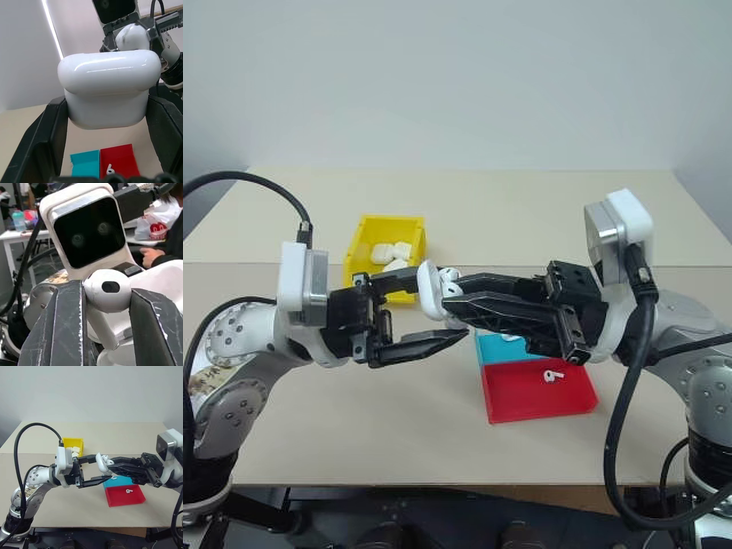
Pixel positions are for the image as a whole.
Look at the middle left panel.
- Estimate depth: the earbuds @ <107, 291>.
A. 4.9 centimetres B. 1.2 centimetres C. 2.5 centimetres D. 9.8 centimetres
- D
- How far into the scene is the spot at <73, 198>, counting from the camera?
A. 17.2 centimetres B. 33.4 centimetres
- A
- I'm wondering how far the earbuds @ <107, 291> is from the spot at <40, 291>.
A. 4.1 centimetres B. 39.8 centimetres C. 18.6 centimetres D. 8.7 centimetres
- C
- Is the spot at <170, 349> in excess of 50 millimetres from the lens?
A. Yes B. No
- A
